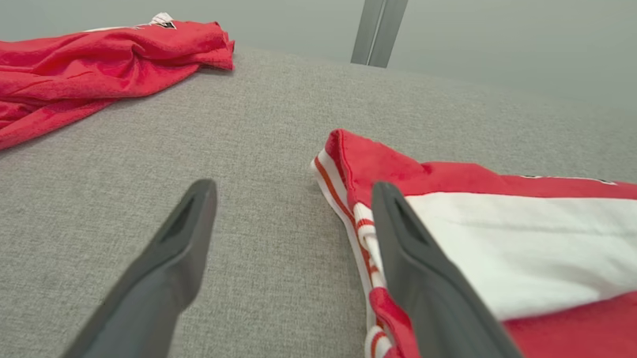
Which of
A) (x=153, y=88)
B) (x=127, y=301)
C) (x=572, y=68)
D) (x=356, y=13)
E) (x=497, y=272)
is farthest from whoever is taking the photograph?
(x=572, y=68)

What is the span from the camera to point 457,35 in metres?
0.724

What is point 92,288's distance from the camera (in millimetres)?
174

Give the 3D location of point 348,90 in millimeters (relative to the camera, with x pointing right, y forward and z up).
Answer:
(29, 367, 84)

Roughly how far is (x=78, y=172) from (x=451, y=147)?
0.882 ft

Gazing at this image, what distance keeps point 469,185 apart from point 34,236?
0.805ft

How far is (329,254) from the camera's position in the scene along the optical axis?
0.213 meters

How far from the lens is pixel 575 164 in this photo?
0.330 metres

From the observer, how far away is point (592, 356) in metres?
0.185

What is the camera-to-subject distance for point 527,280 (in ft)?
0.601

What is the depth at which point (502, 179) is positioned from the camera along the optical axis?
267mm

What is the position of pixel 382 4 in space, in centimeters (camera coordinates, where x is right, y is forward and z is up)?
(11.3, 69.0, 31.1)

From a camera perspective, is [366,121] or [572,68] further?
[572,68]

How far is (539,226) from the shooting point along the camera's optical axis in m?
0.193

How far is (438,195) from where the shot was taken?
0.205 meters

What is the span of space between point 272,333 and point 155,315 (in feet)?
0.388

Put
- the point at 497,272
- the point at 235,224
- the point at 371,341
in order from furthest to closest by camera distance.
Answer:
the point at 235,224
the point at 497,272
the point at 371,341

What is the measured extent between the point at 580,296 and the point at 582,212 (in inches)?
1.56

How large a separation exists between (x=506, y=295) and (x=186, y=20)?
0.710m

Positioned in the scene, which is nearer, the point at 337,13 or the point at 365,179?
the point at 365,179

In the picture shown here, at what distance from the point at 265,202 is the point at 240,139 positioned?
64mm

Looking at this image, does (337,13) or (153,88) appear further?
(337,13)

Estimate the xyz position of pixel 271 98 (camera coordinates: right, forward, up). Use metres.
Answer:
(-0.040, 0.326, 0.069)
